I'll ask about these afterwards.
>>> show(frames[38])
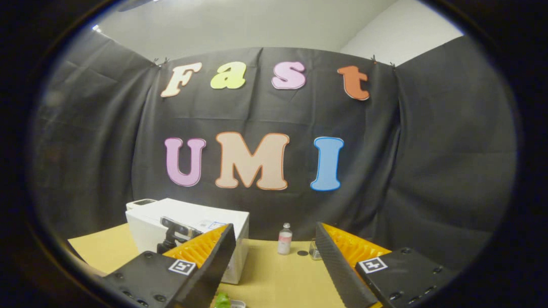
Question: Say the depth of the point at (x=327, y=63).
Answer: 84.0 centimeters.

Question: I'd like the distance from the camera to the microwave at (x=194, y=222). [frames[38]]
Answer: 45.4 centimeters.

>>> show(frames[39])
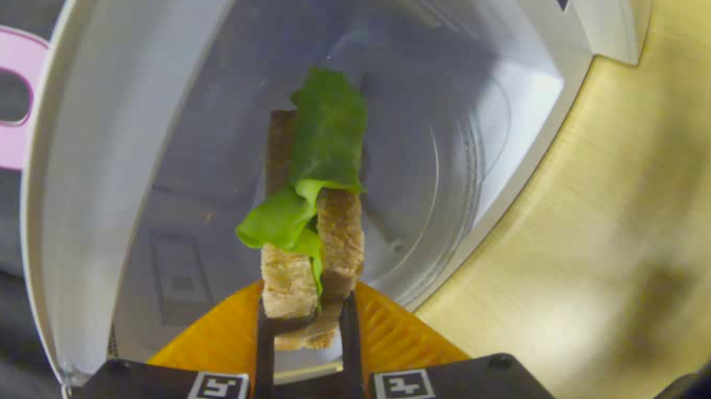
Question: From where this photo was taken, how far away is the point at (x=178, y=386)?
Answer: 6.1 centimeters.

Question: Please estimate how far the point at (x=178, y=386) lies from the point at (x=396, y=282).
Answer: 16.3 centimeters.

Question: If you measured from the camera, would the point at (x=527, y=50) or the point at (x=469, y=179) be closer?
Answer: The point at (x=527, y=50).

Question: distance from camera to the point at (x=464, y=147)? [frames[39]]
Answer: 19.6 centimeters.

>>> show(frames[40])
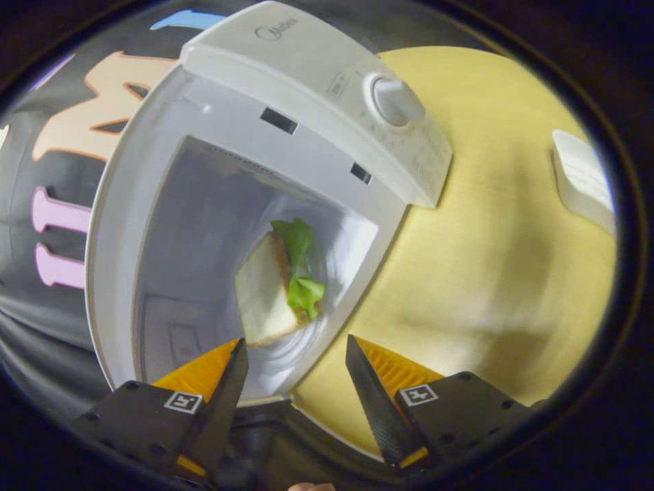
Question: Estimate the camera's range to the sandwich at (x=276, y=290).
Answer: 21.7 centimeters.

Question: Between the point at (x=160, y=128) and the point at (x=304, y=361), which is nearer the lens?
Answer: The point at (x=160, y=128).

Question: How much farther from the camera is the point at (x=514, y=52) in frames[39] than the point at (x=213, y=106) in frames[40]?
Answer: 8.4 centimeters.

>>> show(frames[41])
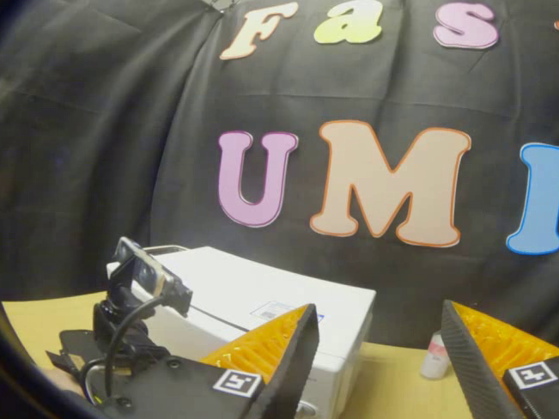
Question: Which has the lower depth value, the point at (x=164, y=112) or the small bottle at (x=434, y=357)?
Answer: The small bottle at (x=434, y=357).

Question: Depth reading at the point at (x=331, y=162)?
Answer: 66.9 centimeters.

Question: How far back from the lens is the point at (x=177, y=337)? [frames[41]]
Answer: 36.4 centimeters.

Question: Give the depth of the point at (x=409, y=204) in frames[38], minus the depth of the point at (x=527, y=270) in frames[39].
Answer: 38.6 centimeters.

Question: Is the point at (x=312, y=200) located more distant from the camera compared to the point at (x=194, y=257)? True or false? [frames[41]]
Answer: True.

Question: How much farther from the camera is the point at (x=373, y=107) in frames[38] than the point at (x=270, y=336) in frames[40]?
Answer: 59.6 centimeters.

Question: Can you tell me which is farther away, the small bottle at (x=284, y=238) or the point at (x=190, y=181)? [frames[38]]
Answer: The point at (x=190, y=181).

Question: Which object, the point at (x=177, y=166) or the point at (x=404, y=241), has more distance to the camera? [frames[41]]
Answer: The point at (x=177, y=166).

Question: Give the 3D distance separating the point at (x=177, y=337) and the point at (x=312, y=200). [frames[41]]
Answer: 49.2 centimeters.

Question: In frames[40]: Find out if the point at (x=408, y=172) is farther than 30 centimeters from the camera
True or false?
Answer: False.

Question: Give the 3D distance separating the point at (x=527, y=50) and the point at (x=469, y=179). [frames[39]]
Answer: 9.0 centimeters.

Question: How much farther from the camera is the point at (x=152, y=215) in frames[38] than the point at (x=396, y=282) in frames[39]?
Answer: 20.2 centimeters.

